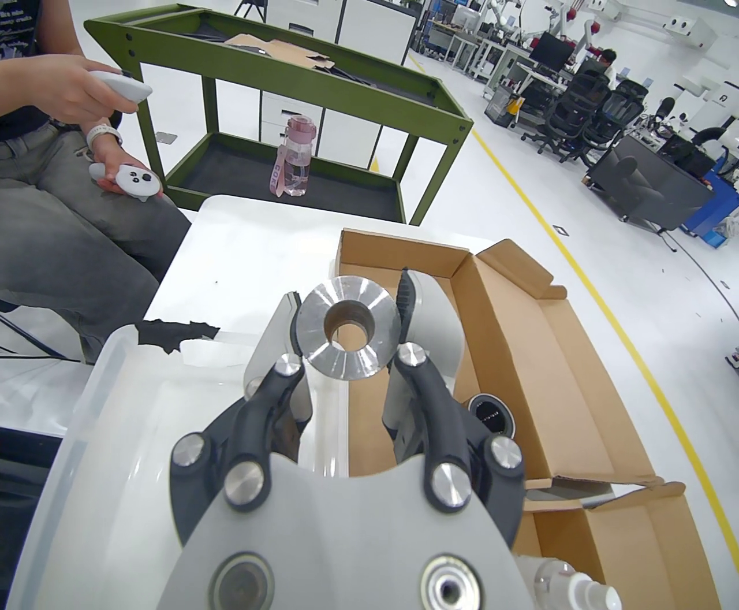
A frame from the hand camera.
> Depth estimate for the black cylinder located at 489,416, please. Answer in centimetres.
28.4 centimetres
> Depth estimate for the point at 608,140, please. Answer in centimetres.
326.9 centimetres
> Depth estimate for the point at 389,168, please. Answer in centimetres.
212.5 centimetres
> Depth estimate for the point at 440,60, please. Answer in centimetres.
501.0 centimetres
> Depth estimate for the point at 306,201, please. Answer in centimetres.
84.5 centimetres
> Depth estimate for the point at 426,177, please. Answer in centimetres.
215.2 centimetres
